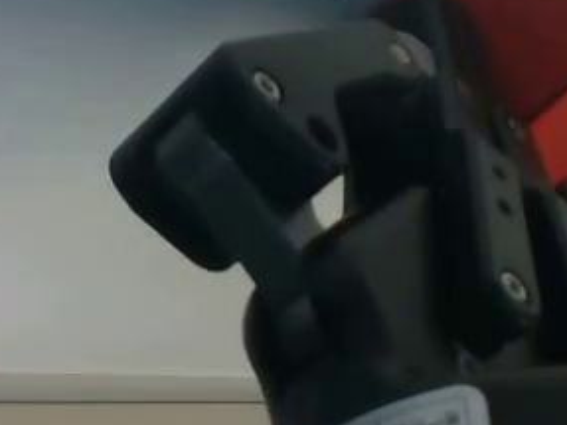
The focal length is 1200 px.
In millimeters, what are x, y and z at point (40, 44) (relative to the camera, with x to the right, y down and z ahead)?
(-51, -35, 253)

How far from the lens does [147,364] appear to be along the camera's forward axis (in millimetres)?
399

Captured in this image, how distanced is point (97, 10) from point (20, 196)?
0.06 meters

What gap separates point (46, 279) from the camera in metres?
0.33

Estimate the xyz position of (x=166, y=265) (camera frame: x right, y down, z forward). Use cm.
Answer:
(-3.4, 1.6, 34.9)

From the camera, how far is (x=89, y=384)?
39.6 cm

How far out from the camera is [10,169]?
0.28 m

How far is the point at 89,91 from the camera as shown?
27.2cm

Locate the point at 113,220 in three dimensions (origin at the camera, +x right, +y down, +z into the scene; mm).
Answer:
(-45, 2, 319)

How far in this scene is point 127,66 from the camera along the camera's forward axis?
0.882 ft

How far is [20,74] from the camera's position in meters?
0.26

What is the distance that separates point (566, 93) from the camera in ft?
0.76

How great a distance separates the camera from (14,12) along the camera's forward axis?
0.24 metres
